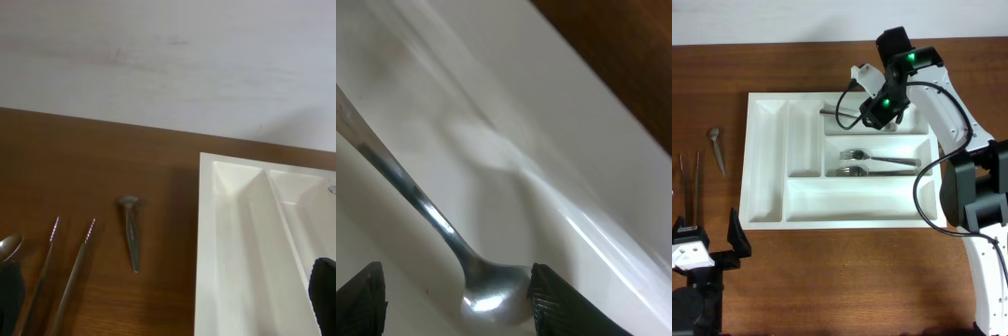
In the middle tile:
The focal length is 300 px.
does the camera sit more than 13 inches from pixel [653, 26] No
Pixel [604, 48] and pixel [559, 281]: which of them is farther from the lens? Pixel [604, 48]
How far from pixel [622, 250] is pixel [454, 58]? 4.2 inches
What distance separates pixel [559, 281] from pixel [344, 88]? 4.5 inches
